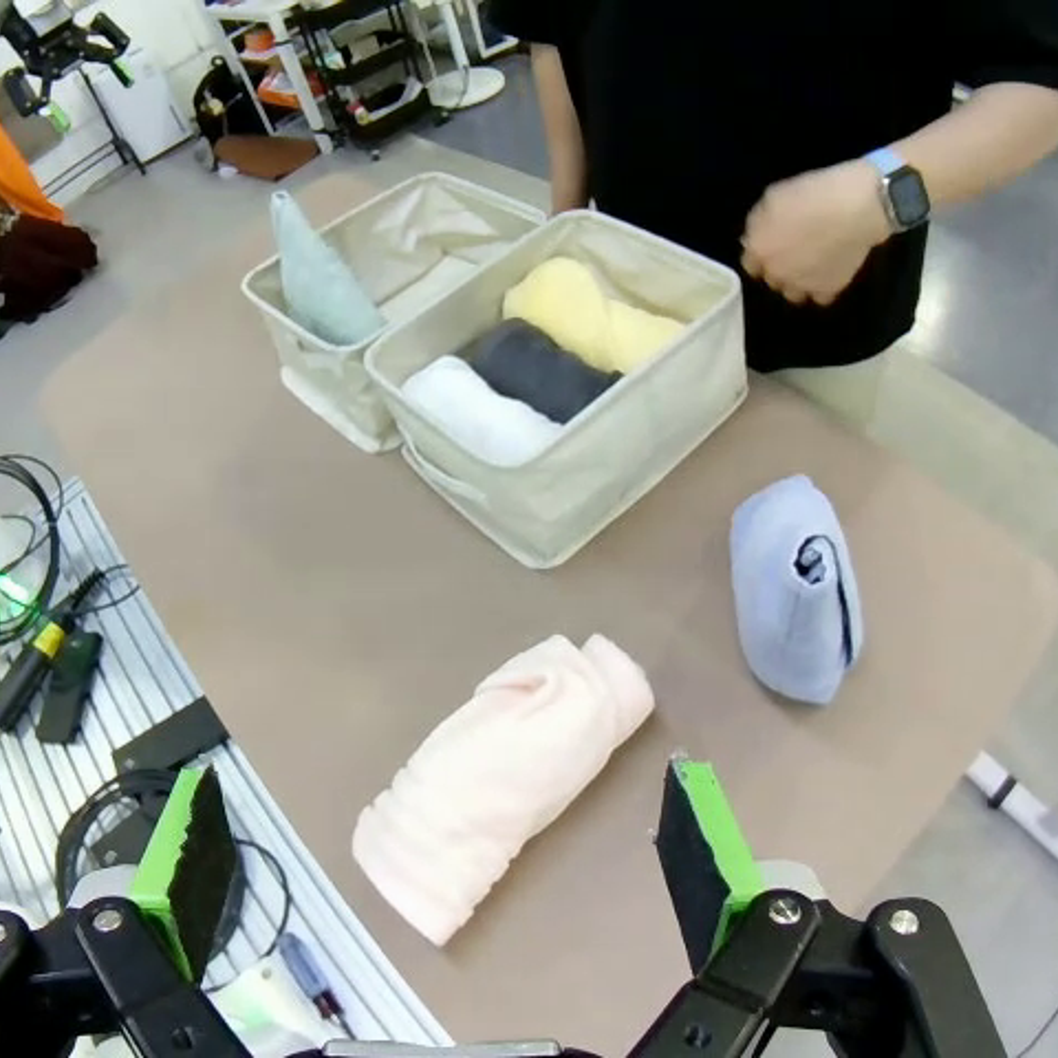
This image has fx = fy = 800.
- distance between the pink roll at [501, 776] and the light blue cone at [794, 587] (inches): 9
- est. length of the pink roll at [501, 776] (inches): 9
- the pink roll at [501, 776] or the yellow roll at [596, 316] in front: pink roll
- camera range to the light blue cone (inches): 16
